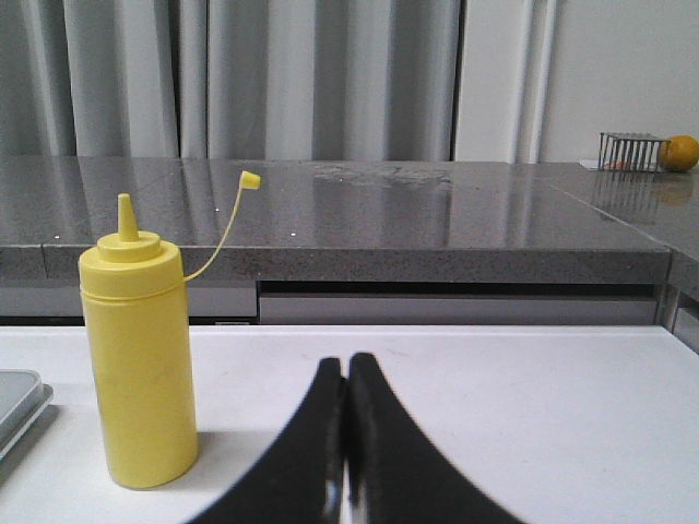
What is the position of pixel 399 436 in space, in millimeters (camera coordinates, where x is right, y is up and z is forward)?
(8, -28, 81)

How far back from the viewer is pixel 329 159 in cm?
122.0

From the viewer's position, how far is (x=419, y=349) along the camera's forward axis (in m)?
0.56

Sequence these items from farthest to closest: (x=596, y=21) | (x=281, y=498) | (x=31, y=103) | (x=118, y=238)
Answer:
(x=31, y=103), (x=596, y=21), (x=118, y=238), (x=281, y=498)

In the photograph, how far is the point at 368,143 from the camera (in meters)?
1.20

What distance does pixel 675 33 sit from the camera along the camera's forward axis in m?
1.09

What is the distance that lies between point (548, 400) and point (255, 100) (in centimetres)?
92.6

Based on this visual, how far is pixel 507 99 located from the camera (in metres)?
1.12

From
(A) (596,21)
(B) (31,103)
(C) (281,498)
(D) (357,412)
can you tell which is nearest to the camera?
(C) (281,498)

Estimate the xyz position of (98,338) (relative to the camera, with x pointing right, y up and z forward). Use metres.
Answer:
(-0.152, -0.055, 0.334)

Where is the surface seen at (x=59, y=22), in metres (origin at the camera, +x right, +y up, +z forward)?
(-0.591, 0.468, 1.118)

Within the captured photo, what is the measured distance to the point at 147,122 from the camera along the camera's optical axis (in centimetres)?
115.3

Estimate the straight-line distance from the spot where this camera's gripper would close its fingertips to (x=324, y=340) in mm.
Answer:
472

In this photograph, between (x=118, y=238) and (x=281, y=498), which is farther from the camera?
(x=118, y=238)

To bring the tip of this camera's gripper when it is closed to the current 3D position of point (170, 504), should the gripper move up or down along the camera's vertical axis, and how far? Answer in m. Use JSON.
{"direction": "down", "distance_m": 0.136}

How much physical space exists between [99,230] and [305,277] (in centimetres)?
25.1

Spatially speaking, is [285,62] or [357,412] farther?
[285,62]

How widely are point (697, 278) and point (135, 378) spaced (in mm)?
539

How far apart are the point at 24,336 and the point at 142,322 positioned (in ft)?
1.11

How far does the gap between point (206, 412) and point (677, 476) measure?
36.3cm

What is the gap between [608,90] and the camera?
3.686ft

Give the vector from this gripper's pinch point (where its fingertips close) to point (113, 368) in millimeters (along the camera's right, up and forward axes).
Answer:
(-148, -42, 221)

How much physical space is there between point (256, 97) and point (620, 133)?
756 mm

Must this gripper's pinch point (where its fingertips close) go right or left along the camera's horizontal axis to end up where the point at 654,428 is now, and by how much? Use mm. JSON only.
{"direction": "right", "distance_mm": 247}

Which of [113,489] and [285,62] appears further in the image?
[285,62]

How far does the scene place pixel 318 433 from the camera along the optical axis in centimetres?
8.1

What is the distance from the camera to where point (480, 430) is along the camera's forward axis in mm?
437
